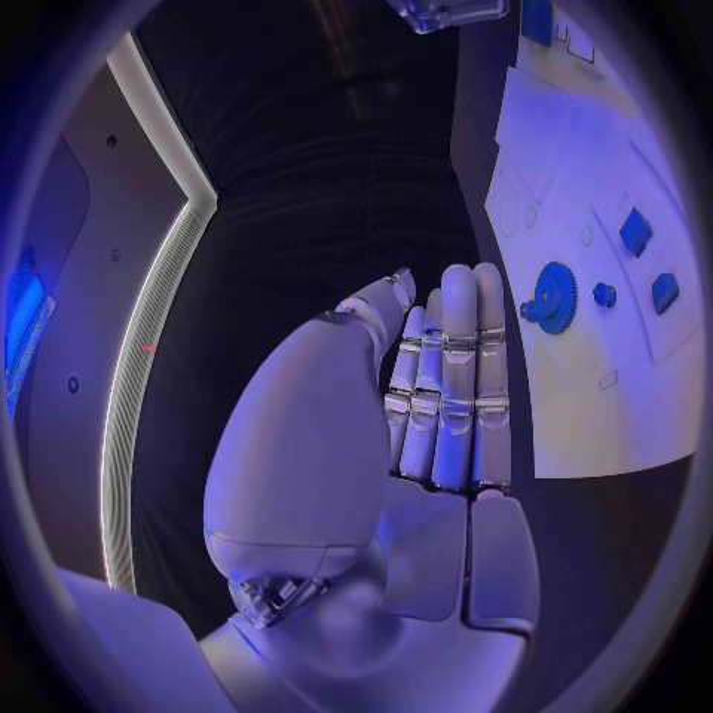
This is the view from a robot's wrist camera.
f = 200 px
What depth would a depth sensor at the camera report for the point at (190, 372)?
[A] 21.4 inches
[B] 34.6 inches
B
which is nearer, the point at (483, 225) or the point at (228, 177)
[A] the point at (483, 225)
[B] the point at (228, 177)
A
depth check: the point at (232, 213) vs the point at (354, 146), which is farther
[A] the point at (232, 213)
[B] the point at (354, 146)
A
